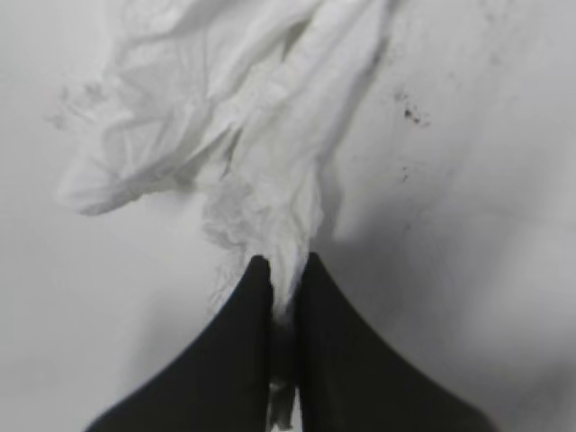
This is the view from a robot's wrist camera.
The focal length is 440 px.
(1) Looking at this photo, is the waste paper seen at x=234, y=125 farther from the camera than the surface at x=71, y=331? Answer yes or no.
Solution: no
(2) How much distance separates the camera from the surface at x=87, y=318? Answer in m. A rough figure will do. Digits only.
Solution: 0.14
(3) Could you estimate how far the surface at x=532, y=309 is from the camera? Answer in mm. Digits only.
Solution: 126
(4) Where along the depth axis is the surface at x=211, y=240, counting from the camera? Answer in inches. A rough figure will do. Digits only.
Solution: 5
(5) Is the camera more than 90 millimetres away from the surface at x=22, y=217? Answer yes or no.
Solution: yes
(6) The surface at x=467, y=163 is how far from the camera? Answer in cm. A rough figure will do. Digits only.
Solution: 12
